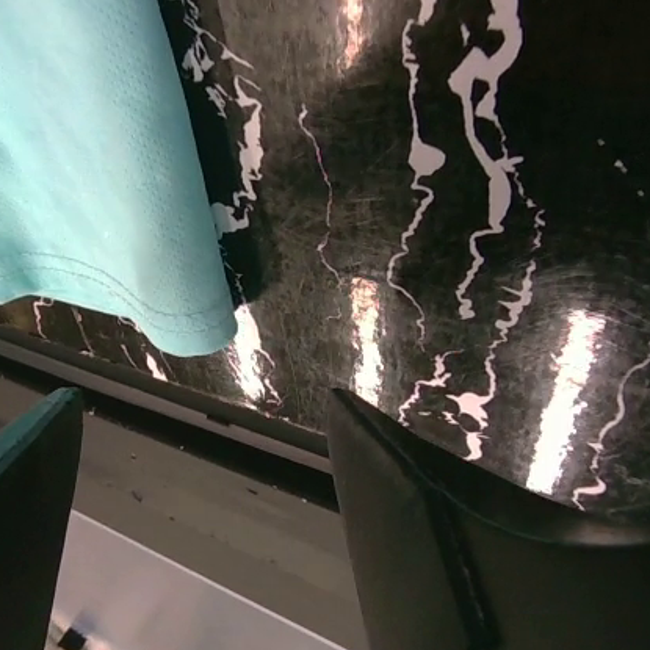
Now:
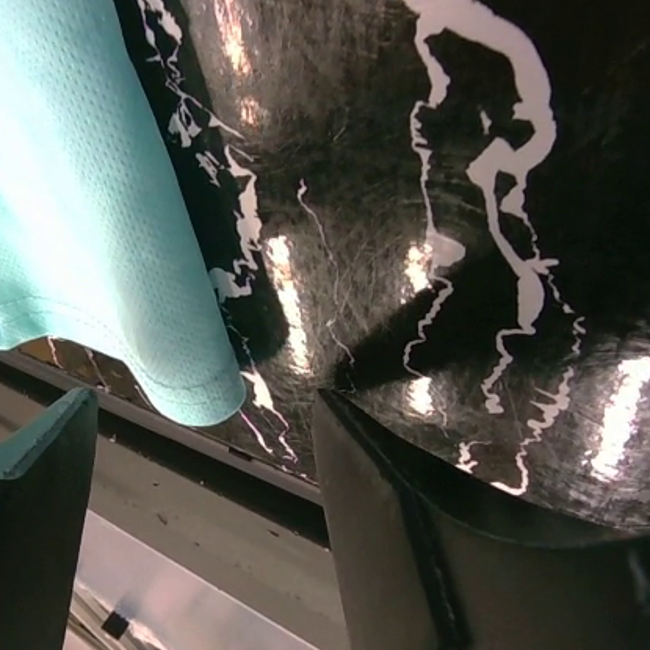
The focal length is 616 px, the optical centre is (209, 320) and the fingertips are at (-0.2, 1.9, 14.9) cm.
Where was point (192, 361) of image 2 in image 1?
[194, 288]
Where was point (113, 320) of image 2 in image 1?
[116, 257]
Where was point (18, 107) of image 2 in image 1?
[42, 44]
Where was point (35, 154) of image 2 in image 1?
[54, 92]
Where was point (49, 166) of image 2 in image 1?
[69, 100]
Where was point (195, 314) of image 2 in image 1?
[199, 240]
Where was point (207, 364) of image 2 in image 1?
[207, 291]
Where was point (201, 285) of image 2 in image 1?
[204, 216]
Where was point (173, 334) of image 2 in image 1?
[179, 258]
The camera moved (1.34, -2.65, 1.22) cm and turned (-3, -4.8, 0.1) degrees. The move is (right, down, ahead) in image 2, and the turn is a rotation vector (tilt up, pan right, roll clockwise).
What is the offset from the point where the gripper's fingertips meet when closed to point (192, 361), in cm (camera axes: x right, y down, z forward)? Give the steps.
Match in image 1: (194, 288)
Lens distortion: small
With the camera's turn undone = (194, 288) rotated by (3, 4.8, -0.1) degrees = (246, 255)
Parallax in y = 255 − 361 = -106 px
Pixels from centre = 255 − 320 = -65 px
Depth = (focal length × move down − pixels from centre × move ahead) ÷ parallax = (616 × (-2.65) − (-65) × 1.22) ÷ (-106) = (-1632.4 − (-79.3)) ÷ (-106) = -1553.1 ÷ (-106) = 14.7 cm
Right of the camera = (x − centre x) × depth ÷ focal length = (192 − 209) × 14.7 ÷ 616 = -0.4 cm
Down from the camera = (y − centre y) × depth ÷ focal length = (361 − 320) × 14.7 ÷ 616 = 1.0 cm
From the fingertips = (right, down, depth) − fingertips = (-0.4, 1.0, 14.7) − (-0.2, 1.9, 14.9) = (-0.2, -0.9, -0.2) cm
Is that point where the fingertips would close? maybe
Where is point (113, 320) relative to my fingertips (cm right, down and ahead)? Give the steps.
Match in image 1: (116, 257)
Lens distortion: small
With the camera's turn undone = (116, 257) rotated by (3, 4.8, -0.1) degrees = (168, 225)
Parallax in y = 225 − 320 = -95 px
Pixels from centre = 225 − 320 = -95 px
Depth = (focal length × move down − pixels from centre × move ahead) ÷ parallax = (616 × (-2.65) − (-95) × 1.22) ÷ (-95) = (-1632.4 − (-115.9)) ÷ (-95) = -1516.5 ÷ (-95) = 16.0 cm
Right of the camera = (x − centre x) × depth ÷ focal length = (113 − 209) × 16.0 ÷ 616 = -2.5 cm
Down from the camera = (y − centre y) × depth ÷ focal length = (320 − 320) × 16.0 ÷ 616 = 0.0 cm
From the fingertips = (right, down, depth) − fingertips = (-2.5, 0.0, 16.0) − (-0.2, 1.9, 14.9) = (-2.3, -1.9, 1.1) cm
Is that point where the fingertips would close? no
